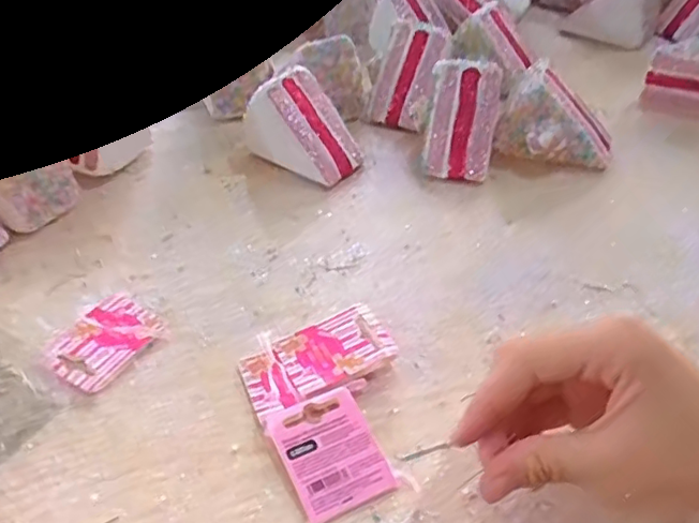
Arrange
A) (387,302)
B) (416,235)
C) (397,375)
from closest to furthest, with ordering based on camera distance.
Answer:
(397,375)
(387,302)
(416,235)

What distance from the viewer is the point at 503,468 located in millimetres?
253

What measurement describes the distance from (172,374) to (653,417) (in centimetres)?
23.5

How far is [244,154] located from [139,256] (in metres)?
0.13

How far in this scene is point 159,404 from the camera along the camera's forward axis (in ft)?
1.08

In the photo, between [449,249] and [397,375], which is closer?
[397,375]

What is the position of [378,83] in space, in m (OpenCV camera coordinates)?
(0.025, -0.151, 0.535)

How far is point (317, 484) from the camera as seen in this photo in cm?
29.2

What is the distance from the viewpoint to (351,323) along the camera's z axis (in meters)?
0.36

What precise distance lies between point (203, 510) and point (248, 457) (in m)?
0.03

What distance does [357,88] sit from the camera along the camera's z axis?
524 mm

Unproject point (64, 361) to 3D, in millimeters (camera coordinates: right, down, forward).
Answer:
(-155, 55, 344)

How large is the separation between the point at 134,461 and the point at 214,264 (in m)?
0.14

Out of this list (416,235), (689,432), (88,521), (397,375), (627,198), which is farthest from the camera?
(627,198)

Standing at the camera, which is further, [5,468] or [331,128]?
[331,128]

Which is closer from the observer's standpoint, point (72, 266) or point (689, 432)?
point (689, 432)

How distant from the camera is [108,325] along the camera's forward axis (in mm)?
362

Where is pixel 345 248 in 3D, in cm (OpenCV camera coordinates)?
(-0.2, -0.9, 41.8)

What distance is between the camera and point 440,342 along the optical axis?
36.1cm

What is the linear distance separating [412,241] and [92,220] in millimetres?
223

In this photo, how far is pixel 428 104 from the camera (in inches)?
18.93

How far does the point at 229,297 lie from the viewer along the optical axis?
0.38m

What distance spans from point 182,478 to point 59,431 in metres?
0.07
